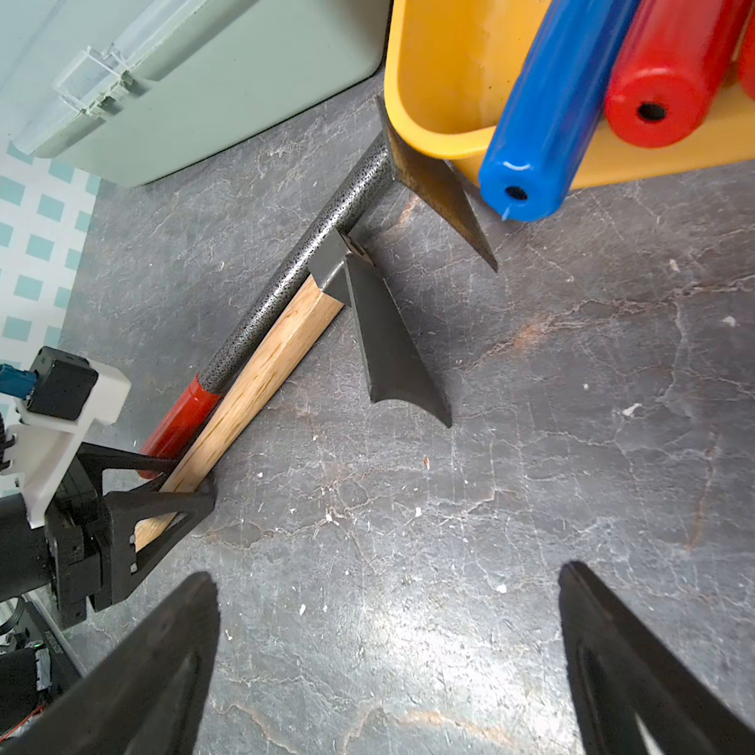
[request] Thinking about the speckled metal shaft, would the handle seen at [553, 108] need to go farther away from the camera or closer to the camera to end up in the same spot?
[reply] farther
[request] The speckled metal shaft is the destination. Which way should the handle be pushed: left or right?
[reply] left
[request] Measured from the camera, is the red grip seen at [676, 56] closer or farther than the speckled metal shaft?
[reply] closer
[request] Gripper should approach the speckled metal shaft. Up or down in the image?
[reply] up
[request] gripper right or left of the red grip?
[reply] left
[request] Gripper should approach the handle. Up or down in the image?
[reply] up
